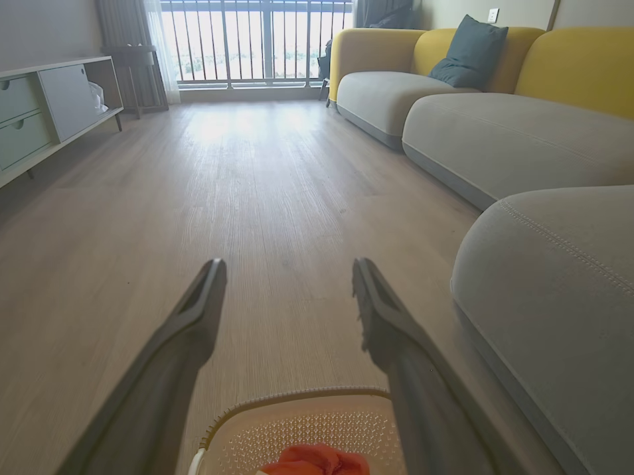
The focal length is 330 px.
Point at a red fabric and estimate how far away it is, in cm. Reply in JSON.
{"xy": [308, 460], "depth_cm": 42.7}
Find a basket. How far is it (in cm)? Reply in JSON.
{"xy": [337, 416], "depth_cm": 47.9}
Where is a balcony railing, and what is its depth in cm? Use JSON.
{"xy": [239, 42], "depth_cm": 317.9}
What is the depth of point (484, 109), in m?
1.205
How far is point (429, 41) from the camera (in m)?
2.216
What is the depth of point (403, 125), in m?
1.708
